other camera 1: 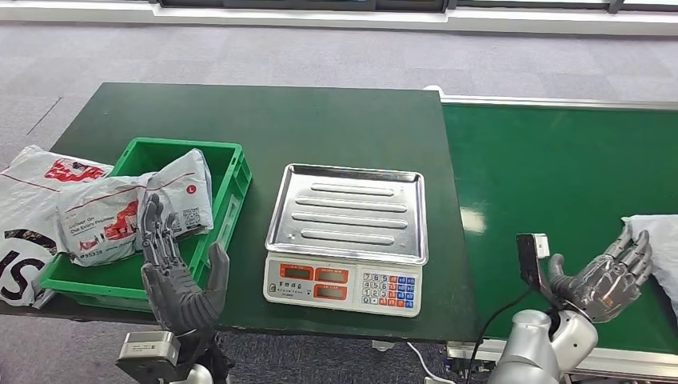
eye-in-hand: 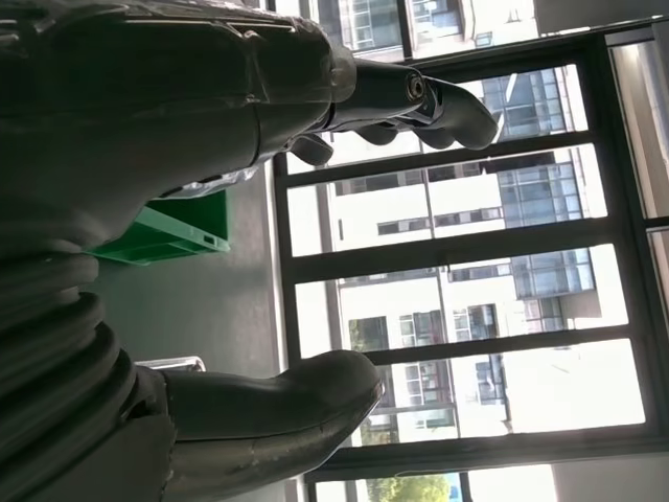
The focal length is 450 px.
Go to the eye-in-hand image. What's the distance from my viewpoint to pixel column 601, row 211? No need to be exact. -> 6 feet
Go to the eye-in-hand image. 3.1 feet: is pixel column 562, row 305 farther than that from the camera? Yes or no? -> yes
